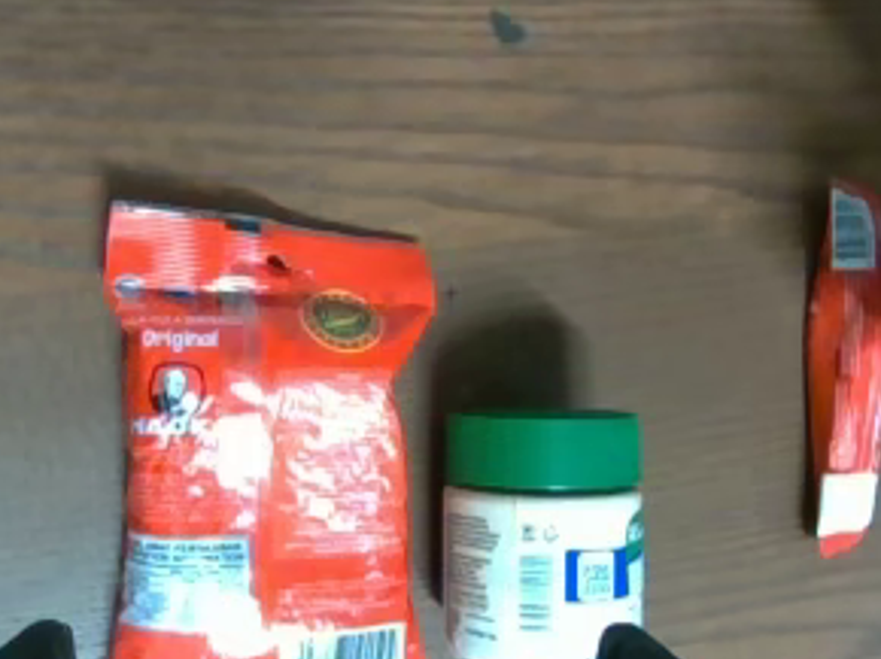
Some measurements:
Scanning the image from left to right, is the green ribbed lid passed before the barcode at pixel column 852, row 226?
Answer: yes
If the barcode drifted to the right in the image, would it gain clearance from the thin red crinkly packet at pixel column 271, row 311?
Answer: yes
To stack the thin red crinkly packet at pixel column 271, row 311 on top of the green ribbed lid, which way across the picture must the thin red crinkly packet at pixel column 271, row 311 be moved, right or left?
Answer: right
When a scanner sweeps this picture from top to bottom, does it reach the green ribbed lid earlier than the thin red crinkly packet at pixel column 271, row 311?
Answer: no
